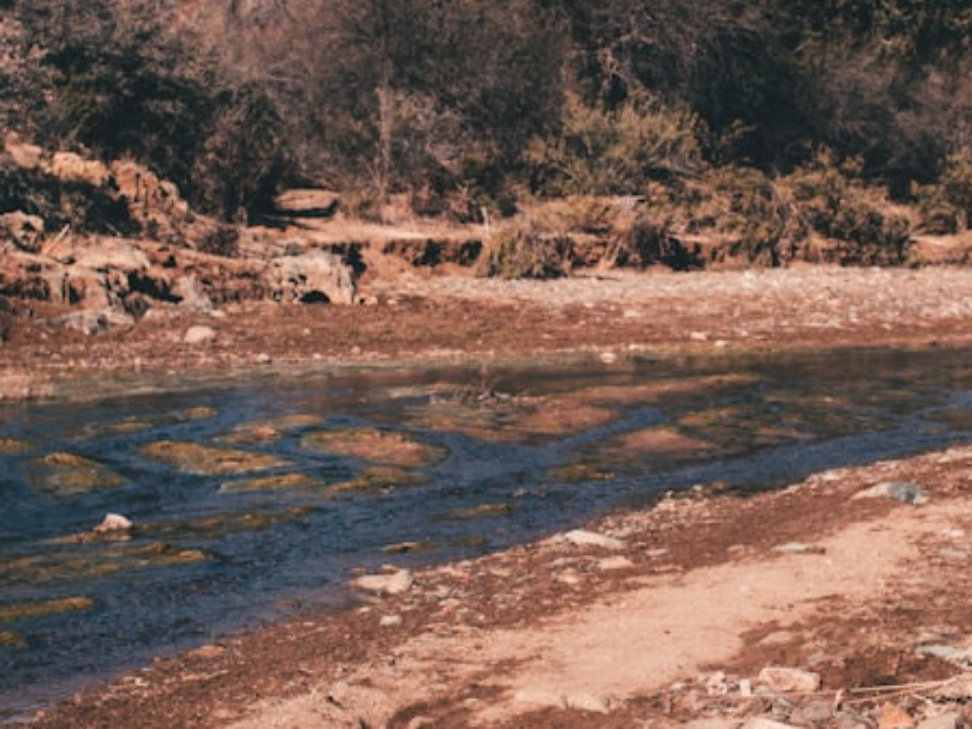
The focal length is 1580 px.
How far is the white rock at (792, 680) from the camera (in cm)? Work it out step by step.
Edges: (755, 679), (820, 682)
True size ≈ 27.2 cm
Size in the image = √((820 - 755)² + (682 - 679)²) = 65 px
Distance from the camera = focal length × true size / size in the image = 1580 × 27.2 / 65 = 661.2 cm
